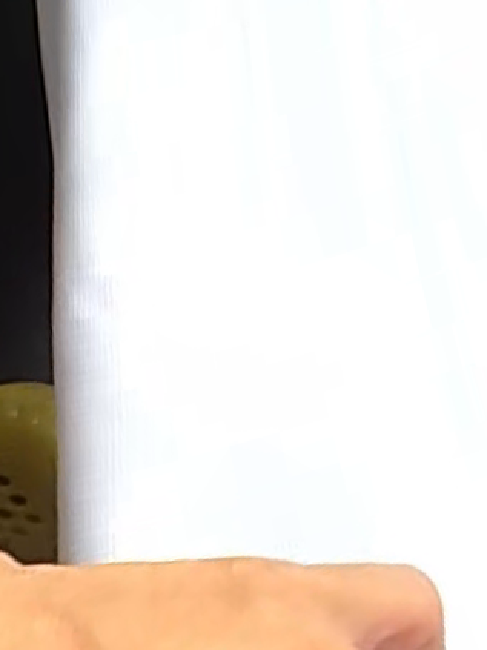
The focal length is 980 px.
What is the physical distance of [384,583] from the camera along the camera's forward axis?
0.571ft

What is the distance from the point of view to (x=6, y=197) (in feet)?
1.914

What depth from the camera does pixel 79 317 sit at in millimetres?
234

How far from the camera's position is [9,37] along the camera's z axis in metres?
0.512
